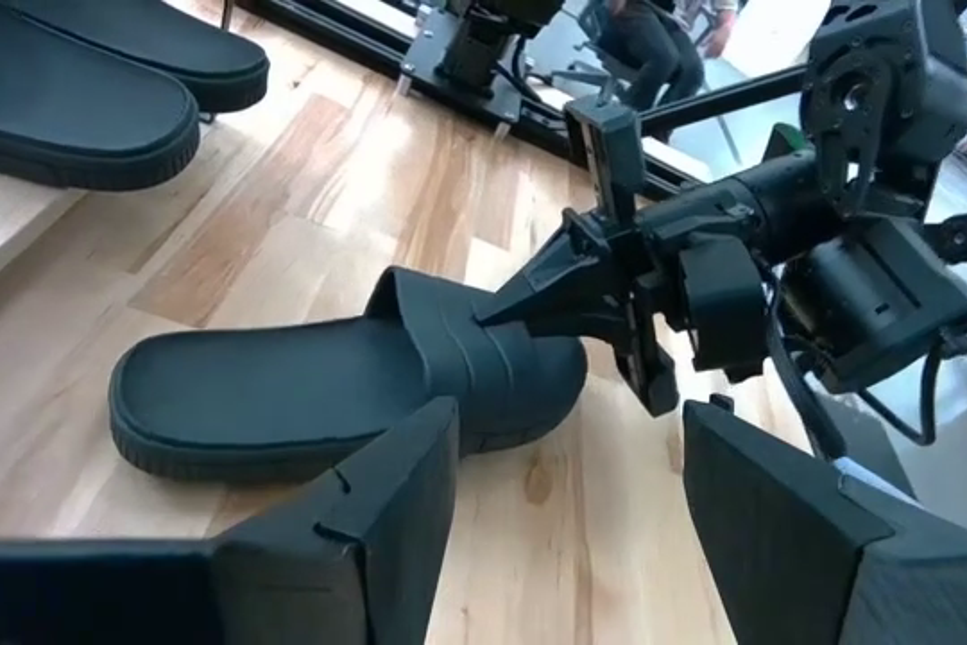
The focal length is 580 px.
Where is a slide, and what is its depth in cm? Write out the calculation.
Pixel: (242, 404)
Opposite edges: (110, 410), (574, 338)
Size in pixels = sqrt((574 - 110)**2 + (410 - 338)**2) = 470 px
Actual size ~ 23.0 cm
Depth = focal length * actual size / size in pixels = 580 * 23.0 / 470 = 28.4 cm
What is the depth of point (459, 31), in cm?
57.6
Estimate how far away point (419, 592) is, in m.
0.081
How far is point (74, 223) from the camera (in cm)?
31.3
